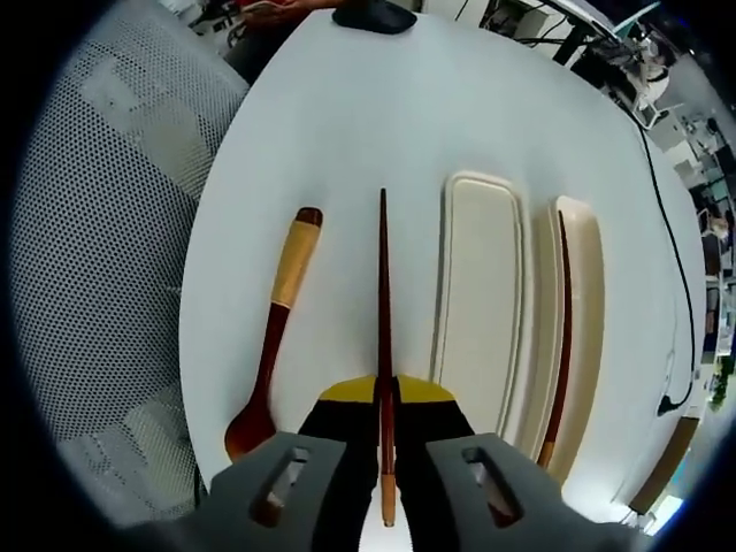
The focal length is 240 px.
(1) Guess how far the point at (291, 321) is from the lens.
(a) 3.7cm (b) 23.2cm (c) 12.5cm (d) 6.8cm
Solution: (c) 12.5cm
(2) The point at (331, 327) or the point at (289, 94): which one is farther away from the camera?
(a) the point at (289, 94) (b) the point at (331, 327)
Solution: (a) the point at (289, 94)
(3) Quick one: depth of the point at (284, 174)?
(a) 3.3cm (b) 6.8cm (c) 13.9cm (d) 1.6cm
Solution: (c) 13.9cm
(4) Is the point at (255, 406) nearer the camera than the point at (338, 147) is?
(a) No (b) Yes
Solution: (b) Yes
